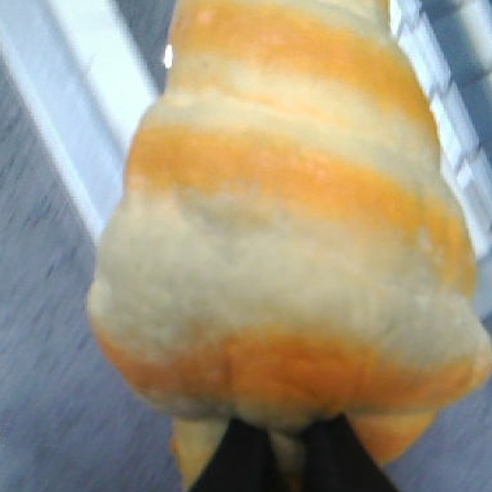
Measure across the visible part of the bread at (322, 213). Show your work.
Actual span ≈ 6.6 cm
Opposite edges: (100, 259), (447, 188)
Apparent span = sqrt((447 - 100)^2 + (259 - 188)^2) = 354 px
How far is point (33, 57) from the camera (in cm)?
21.5
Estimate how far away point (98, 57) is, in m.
0.22
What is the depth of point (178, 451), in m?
0.12
